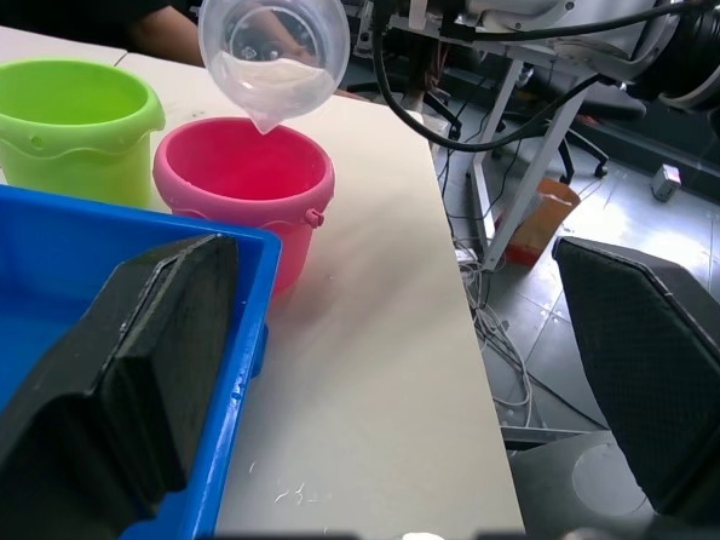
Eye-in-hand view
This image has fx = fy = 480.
What's the distance to pixel x=261, y=156 from the camera position? [cm] Roughly is fine. Tell me briefly.
The camera depth at pixel x=261, y=156 is 34cm.

Pixel x=109, y=298 nearer to the lens than pixel x=305, y=247? (yes/no)
yes

closest to cam between pixel x=149, y=446 and pixel x=329, y=174? Use a full sentence.
When pixel x=149, y=446 and pixel x=329, y=174 are compared by distance to the camera, the closer is pixel x=149, y=446.

Estimate the real-world distance between pixel x=261, y=156 and pixel x=305, y=247. [cm] Roughly is fine. Tell me briefly.
Between pixel x=261, y=156 and pixel x=305, y=247, the distance is 8cm.

How far off is pixel x=496, y=448 from whoever took this picture? [cm] Roughly is fine. Tell me briefly.
The camera is separated from pixel x=496, y=448 by 28cm.

Distance of pixel x=149, y=446 relative to pixel x=216, y=55? [cm] Roughly is fine. Tell me briefly.
A string stretched from pixel x=216, y=55 to pixel x=149, y=446 would measure 28cm.

Checking: how far is pixel x=216, y=55 from my camera right now? [cm] Roughly is fine. Tell me briefly.
The image puts pixel x=216, y=55 at a depth of 29cm.

